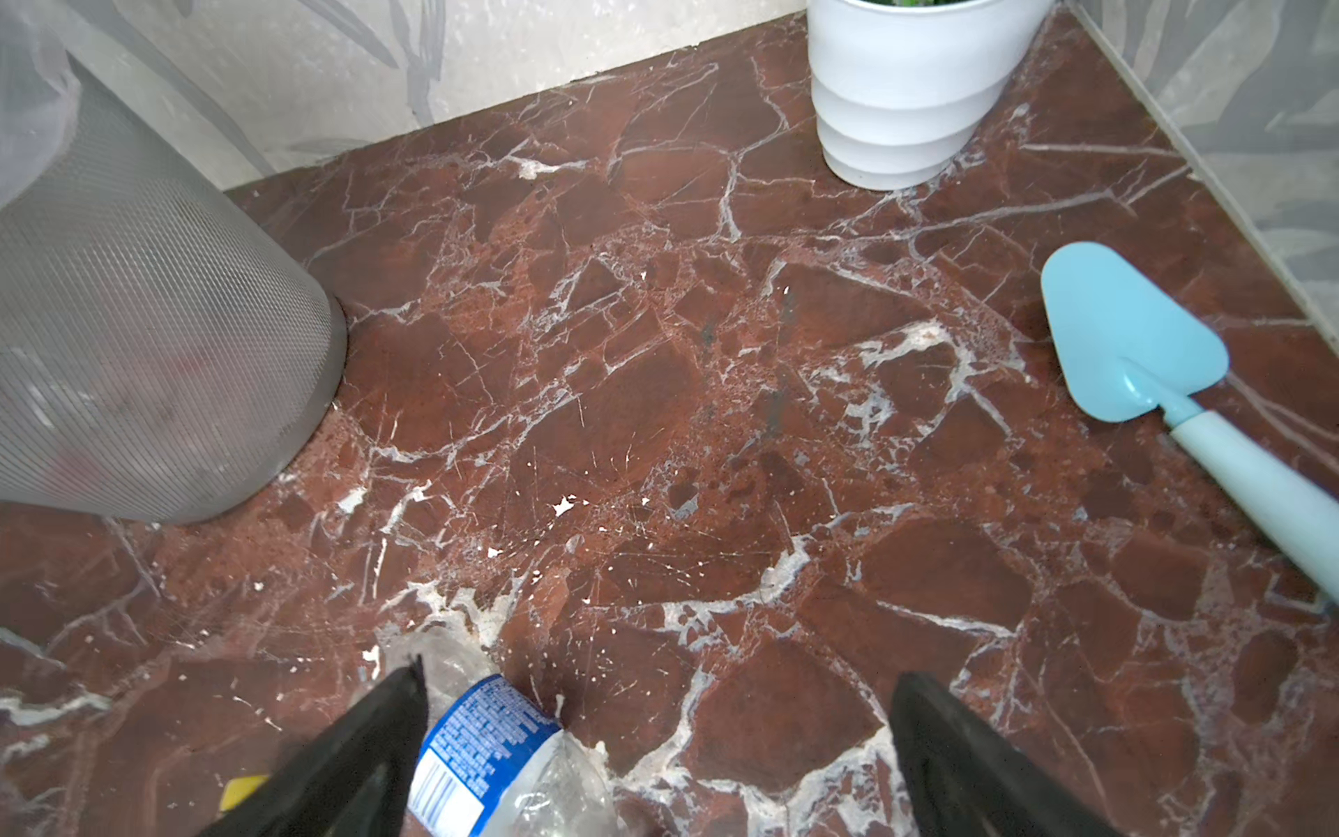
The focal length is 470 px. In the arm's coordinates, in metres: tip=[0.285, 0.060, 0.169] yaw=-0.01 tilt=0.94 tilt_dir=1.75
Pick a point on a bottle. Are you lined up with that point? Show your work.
Bottle: pixel (532, 789)
Where the gripper would land if it went straight down: (727, 674)
Offset right in the picture ≈ -0.079 m
Offset up in the picture ≈ -0.038 m
Picture right, in the arm's axes = (cos(yaw), sin(yaw)) = (cos(-0.01), sin(-0.01)) = (1.000, -0.010)
Picture up, in the arm's axes = (-sin(yaw), cos(yaw)) = (0.010, 1.000)
Move = offset right × picture right + offset up × picture up = -0.079 × (1.000, -0.010) + (-0.038) × (0.010, 1.000) = (-0.079, -0.037) m
Goal = tip + move = (0.285, 0.060) + (-0.079, -0.037) = (0.206, 0.023) m
Distance to move = √((-0.079)² + (-0.037)²) = 0.087 m
Lined up (within 0.02 m)? 0.087 ≥ 0.02, so no
